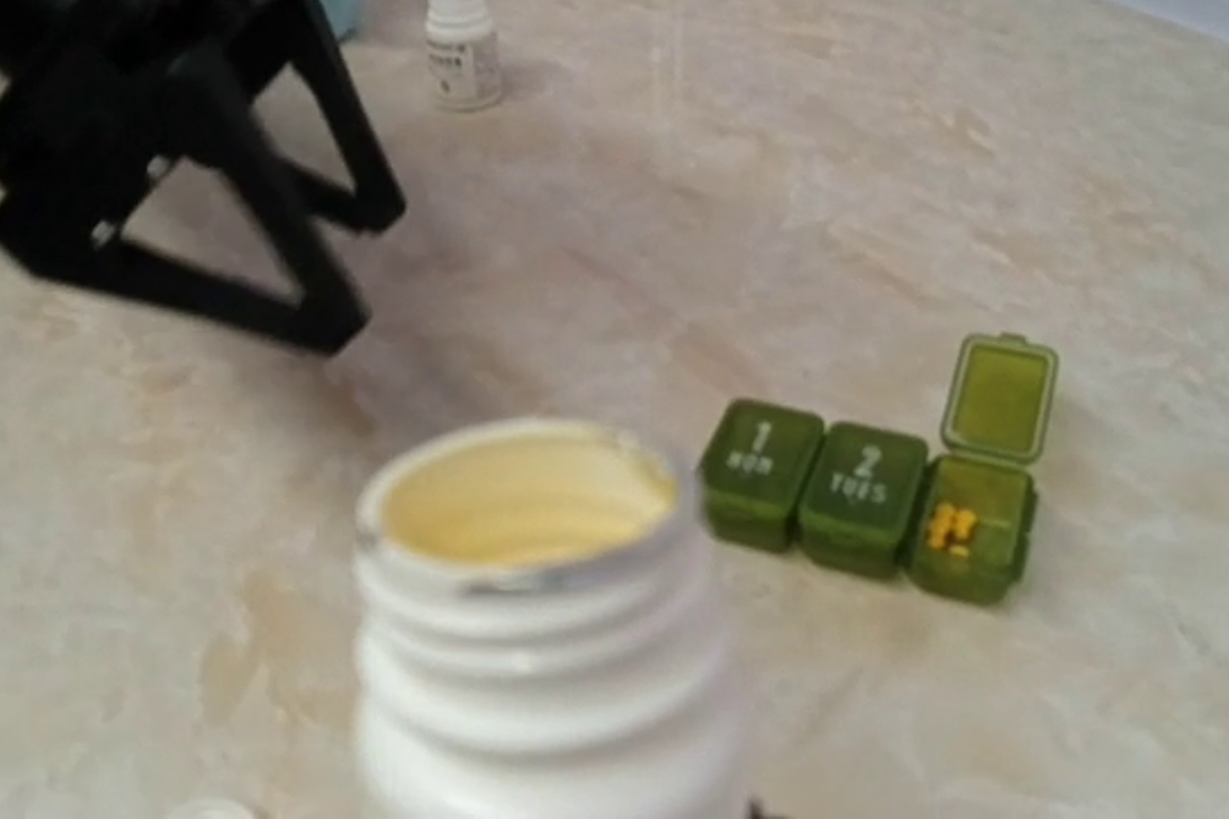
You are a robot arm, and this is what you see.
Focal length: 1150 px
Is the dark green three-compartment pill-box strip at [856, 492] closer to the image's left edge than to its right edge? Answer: no
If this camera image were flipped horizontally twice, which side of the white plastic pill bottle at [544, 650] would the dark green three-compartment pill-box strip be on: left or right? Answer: right
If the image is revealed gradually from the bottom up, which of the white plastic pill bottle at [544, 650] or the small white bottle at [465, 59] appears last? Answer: the small white bottle
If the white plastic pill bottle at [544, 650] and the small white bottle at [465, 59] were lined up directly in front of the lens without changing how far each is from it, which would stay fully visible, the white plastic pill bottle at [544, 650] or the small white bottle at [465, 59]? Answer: the white plastic pill bottle
